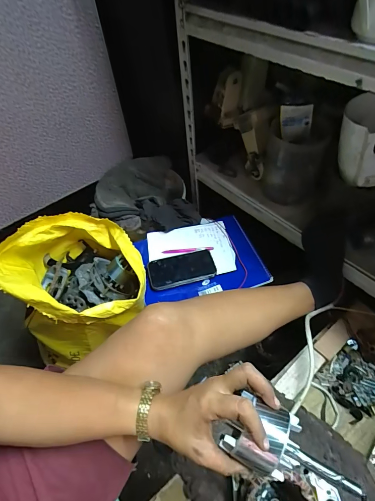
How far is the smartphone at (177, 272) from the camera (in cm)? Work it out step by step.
Opposite edges: (148, 278), (214, 262)
Actual span parallel to the image plane ≈ 16.7 cm
Span in pixels = √((214 − 148)² + (278 − 262)²) = 68 px
Focal length ≈ 290 px
Distance = focal length × actual span / span in pixels = 290 × 16.7 / 68 = 71.2 cm
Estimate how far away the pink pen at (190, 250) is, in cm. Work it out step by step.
Opposite edges: (161, 252), (213, 249)
Actual span parallel to the image plane ≈ 13.5 cm
Span in pixels = √((213 − 161)² + (252 − 249)²) = 52 px
Distance = focal length × actual span / span in pixels = 290 × 13.5 / 52 = 75.3 cm
